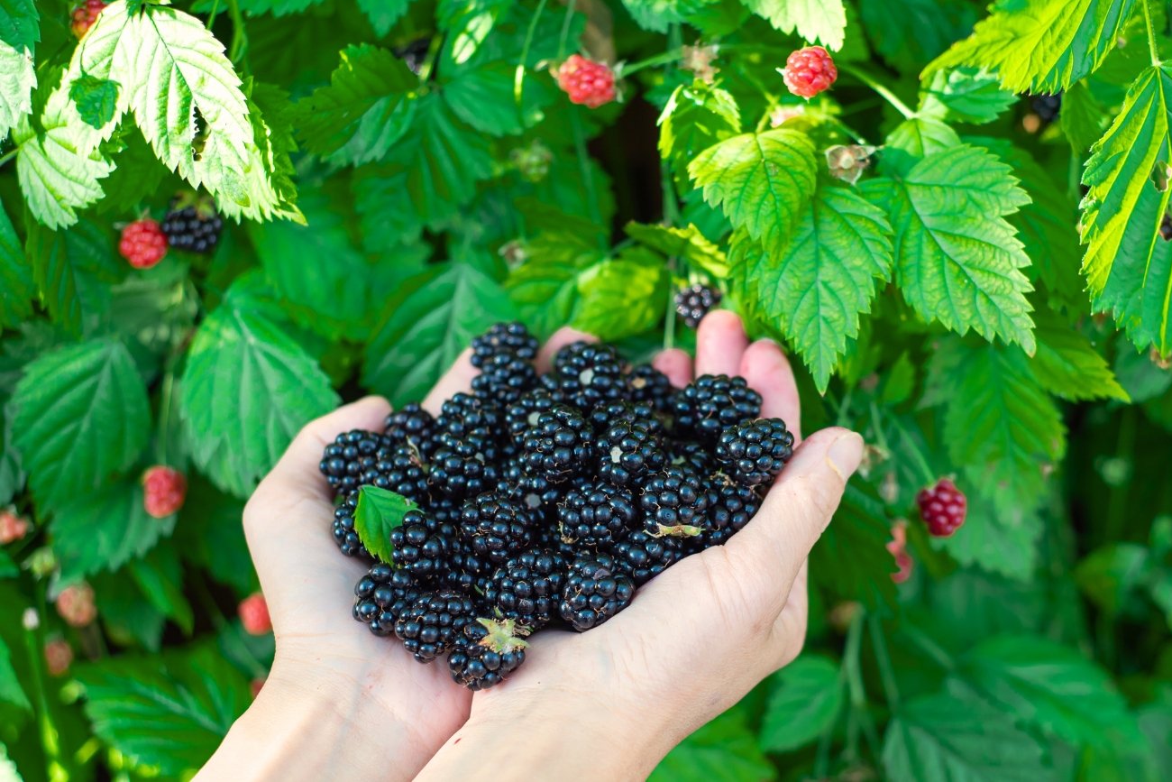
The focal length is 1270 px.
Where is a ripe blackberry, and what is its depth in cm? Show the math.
Position in the image: (714, 405)
Edges: (677, 414), (761, 395)
Size in the image = √((761 − 677)² + (414 − 395)²) = 86 px
Actual size ≈ 2.7 cm
Depth = focal length × actual size / size in the image = 1270 × 2.7 / 86 = 39.9 cm
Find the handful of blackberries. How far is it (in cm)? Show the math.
Position in the image: (541, 496)
Edges: (346, 553), (771, 418)
Size in the image = √((771 − 346)² + (553 − 418)²) = 446 px
Actual size ≈ 13.5 cm
Depth = focal length × actual size / size in the image = 1270 × 13.5 / 446 = 38.4 cm
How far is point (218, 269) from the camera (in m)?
0.47
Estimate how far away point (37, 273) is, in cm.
40.5
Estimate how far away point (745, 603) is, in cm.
36.0
